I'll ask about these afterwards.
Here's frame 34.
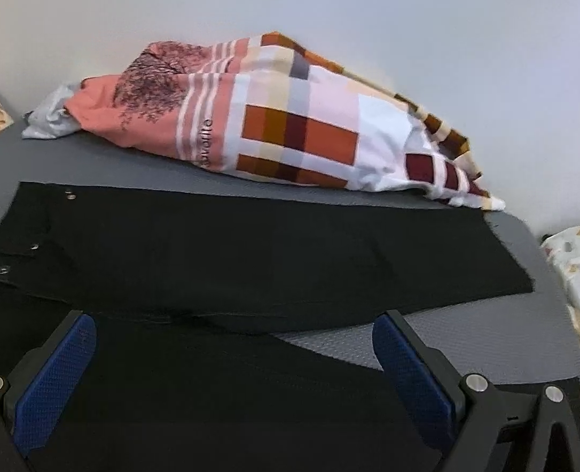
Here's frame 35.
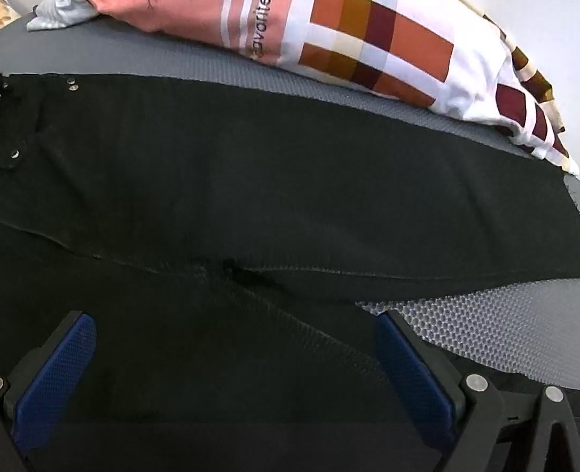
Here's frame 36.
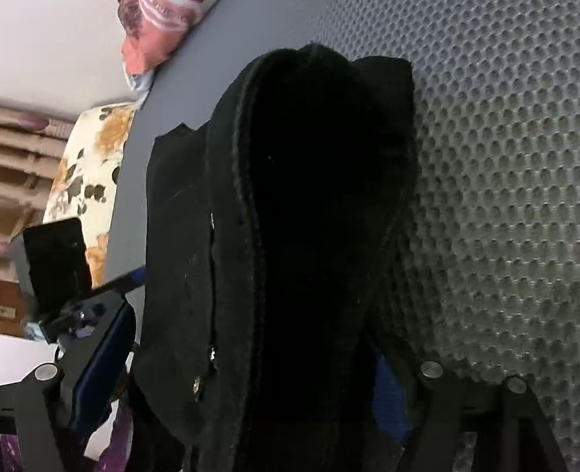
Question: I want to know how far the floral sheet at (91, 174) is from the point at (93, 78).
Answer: 0.331 m

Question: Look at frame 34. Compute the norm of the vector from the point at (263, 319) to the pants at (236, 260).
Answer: 0.079 m

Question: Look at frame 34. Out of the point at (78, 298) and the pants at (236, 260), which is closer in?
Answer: the point at (78, 298)

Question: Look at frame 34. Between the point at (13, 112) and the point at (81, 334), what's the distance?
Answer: 0.929 m

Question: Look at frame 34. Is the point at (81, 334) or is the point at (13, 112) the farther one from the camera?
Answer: the point at (13, 112)

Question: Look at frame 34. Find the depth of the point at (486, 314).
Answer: 0.373 m

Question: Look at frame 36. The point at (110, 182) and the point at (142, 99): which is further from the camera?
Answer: the point at (110, 182)

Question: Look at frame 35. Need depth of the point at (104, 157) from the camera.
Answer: 0.210 m

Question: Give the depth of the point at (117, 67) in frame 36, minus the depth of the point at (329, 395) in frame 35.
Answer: 0.629 m

